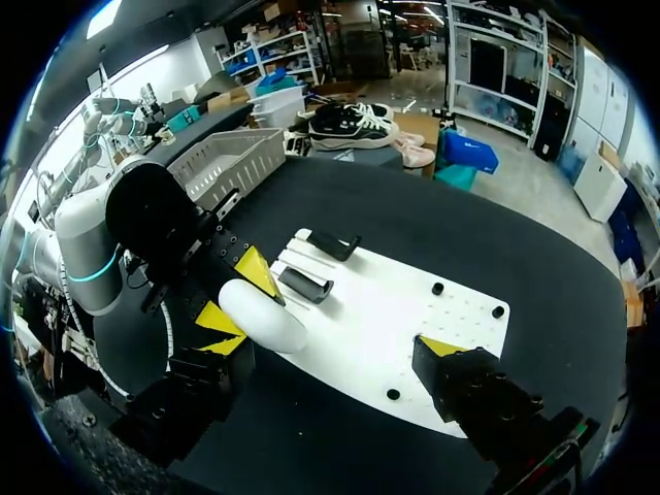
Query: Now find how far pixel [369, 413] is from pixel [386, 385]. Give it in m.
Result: 0.034 m.
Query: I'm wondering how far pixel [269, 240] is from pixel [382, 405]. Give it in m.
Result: 0.266 m.
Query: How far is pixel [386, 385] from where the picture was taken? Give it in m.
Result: 0.180 m.
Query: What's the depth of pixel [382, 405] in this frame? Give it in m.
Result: 0.170 m.
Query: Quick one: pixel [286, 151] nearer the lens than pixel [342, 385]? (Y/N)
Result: N.
